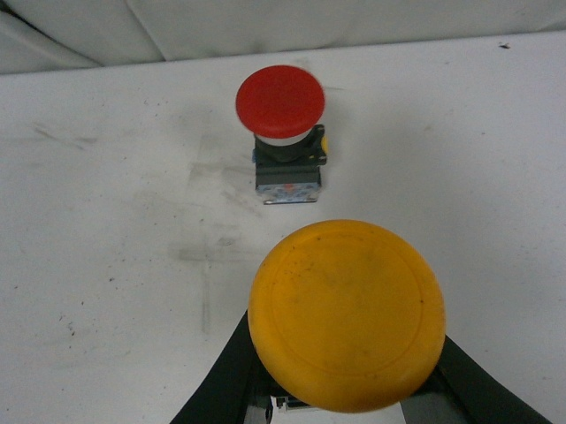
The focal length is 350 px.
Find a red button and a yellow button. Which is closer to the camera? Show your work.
Red button: pixel (279, 101), depth ≈ 14.8 cm
Yellow button: pixel (347, 308), depth ≈ 6.7 cm
Comparison: 6.7 < 14.8
Closer: yellow button
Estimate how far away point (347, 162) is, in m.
0.22
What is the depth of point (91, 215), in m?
0.22
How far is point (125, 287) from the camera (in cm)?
19.7
